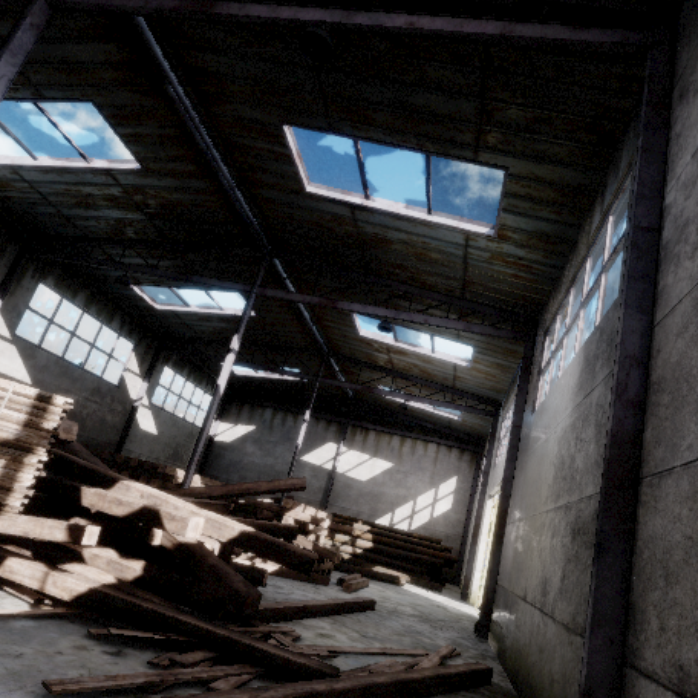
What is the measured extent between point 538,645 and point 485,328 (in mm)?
8443

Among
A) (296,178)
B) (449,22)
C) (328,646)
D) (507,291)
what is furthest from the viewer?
(507,291)

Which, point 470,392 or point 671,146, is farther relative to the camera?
point 470,392

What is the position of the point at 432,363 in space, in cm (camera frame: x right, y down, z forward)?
(329, 62, 1883)

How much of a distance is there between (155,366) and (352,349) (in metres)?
9.55

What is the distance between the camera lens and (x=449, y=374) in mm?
19226

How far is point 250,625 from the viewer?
6735mm

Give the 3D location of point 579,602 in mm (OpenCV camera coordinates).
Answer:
(2266, 2494, 4481)

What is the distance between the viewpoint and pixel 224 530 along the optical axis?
267 inches

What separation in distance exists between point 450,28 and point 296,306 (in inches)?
499

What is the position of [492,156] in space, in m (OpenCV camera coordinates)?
(2.49, -3.28, 8.51)

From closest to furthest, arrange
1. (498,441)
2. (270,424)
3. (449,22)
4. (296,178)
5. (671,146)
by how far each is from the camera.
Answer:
1. (671,146)
2. (449,22)
3. (296,178)
4. (498,441)
5. (270,424)

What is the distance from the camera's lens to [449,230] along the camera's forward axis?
1084cm

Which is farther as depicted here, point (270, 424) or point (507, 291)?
point (270, 424)

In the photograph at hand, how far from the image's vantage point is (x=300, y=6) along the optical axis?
6.44m

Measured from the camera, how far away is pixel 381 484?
2726cm

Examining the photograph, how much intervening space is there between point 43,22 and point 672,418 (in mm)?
8997

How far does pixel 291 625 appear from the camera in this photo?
735 cm

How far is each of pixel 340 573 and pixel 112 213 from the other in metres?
13.5

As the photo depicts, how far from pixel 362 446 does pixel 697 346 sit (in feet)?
84.8

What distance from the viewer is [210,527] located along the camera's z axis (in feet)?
22.3

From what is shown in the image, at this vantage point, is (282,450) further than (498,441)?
Yes

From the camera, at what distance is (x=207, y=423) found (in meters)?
13.1
